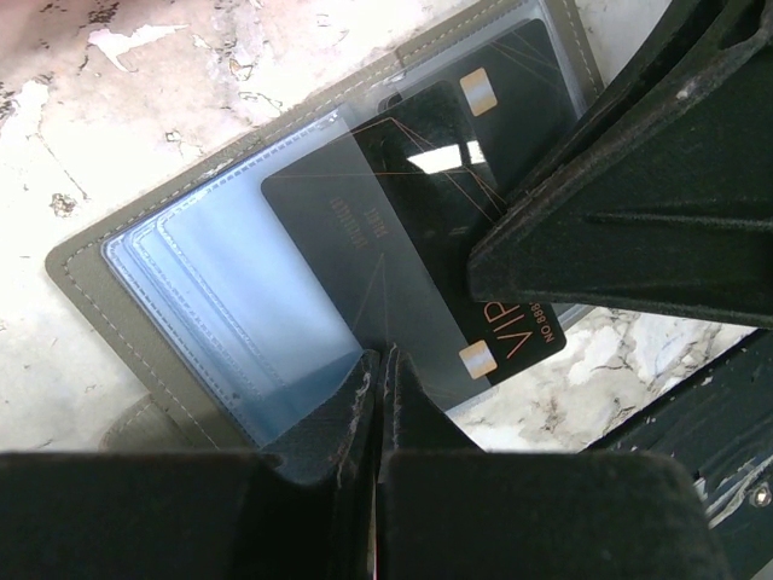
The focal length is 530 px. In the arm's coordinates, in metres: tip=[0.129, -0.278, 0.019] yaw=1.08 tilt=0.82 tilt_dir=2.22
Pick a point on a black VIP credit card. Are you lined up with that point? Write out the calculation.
Black VIP credit card: pixel (385, 204)
Where the gripper would land, going straight down: (372, 353)
Gap right in the image ≈ 0.000 m
Gap up in the image ≈ 0.044 m
Image right, in the arm's axes = (cos(yaw), sin(yaw)) = (cos(1.08), sin(1.08)) = (0.471, 0.882)
Image up, in the arm's axes = (-sin(yaw), cos(yaw)) = (-0.882, 0.471)
Move = gap right × image right + gap up × image up = 0.000 × (0.471, 0.882) + 0.044 × (-0.882, 0.471) = (-0.039, 0.021) m
New position = tip + move = (0.129, -0.278) + (-0.039, 0.021) = (0.090, -0.257) m
Distance to move = √((-0.039)² + 0.021²) = 0.044 m
Lined up (within 0.02 m)? 0.044 ≥ 0.02, so no
